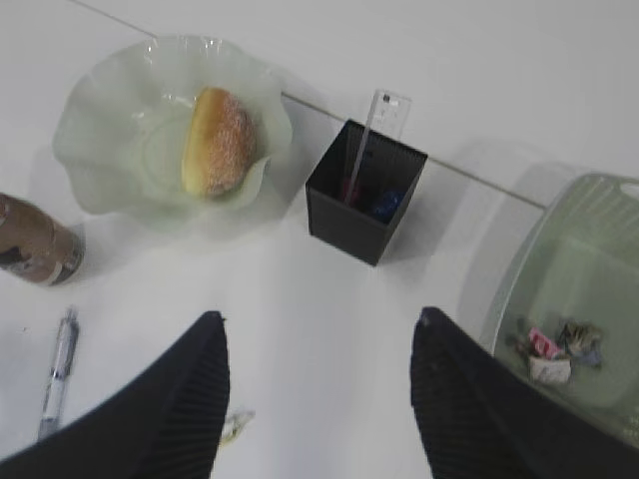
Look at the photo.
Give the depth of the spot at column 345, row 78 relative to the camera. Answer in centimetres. 55 cm
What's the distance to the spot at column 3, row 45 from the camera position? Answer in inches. 23 in
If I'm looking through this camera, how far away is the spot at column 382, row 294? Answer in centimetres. 45 cm
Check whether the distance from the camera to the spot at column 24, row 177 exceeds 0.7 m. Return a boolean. false
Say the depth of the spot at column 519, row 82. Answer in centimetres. 54 cm
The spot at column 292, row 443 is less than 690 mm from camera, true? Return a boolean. true
